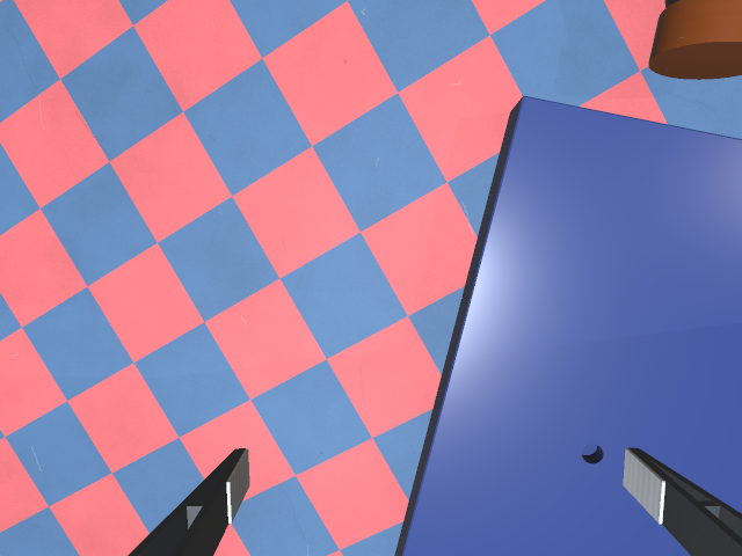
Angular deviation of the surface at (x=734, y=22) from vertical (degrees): 77
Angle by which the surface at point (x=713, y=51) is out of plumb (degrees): 0
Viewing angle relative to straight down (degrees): 10
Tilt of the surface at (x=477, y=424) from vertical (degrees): 90
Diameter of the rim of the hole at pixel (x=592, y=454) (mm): 7
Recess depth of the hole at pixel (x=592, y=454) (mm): 5
